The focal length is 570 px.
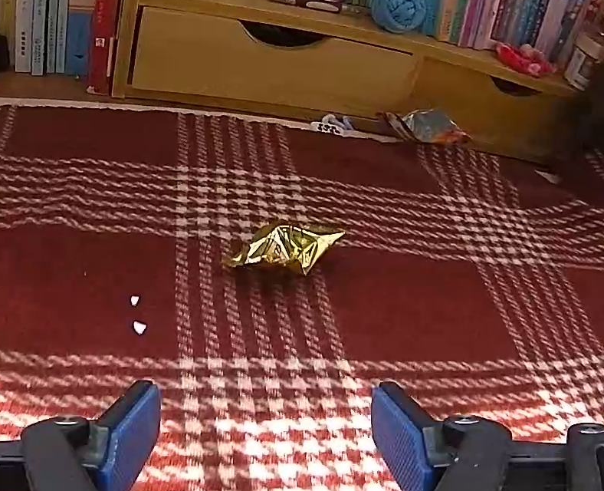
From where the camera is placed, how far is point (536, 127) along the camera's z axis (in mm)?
556

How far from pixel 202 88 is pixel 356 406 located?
0.981ft

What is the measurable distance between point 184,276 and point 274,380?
78mm

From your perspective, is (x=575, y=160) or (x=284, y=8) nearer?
(x=284, y=8)

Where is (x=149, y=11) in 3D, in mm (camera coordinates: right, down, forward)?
(-117, -182, 407)

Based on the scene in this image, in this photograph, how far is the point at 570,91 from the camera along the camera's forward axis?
0.536m

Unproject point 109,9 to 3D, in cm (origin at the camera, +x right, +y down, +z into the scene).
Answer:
(-14.8, -18.5, 40.3)

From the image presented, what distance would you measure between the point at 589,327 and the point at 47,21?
1.610 feet

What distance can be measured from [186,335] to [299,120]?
0.895 ft

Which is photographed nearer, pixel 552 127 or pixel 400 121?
pixel 400 121

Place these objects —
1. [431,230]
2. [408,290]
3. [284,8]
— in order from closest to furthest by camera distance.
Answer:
[408,290], [431,230], [284,8]

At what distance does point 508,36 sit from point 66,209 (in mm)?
455

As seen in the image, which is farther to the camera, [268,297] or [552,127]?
[552,127]

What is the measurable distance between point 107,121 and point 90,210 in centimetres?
10.4

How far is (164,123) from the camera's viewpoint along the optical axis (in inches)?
16.33

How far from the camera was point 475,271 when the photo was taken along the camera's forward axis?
383 mm

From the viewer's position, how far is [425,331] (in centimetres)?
32.4

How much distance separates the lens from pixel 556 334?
357mm

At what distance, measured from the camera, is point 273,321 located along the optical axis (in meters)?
0.297

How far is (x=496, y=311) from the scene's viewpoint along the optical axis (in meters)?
0.356

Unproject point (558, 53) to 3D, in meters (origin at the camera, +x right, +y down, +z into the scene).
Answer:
(0.284, -0.211, 0.561)

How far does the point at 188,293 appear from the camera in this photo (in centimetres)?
29.6

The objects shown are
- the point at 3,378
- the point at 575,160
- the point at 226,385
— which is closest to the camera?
the point at 3,378
